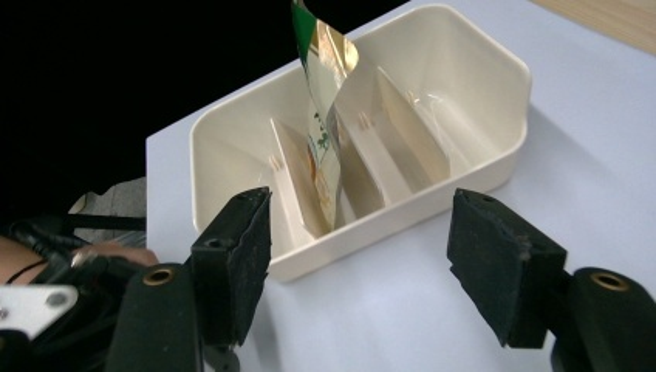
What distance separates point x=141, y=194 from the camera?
58.2 inches
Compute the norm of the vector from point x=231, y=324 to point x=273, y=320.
8.2 inches
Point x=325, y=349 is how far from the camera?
9.4 inches
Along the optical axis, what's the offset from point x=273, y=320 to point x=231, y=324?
-7.6 inches
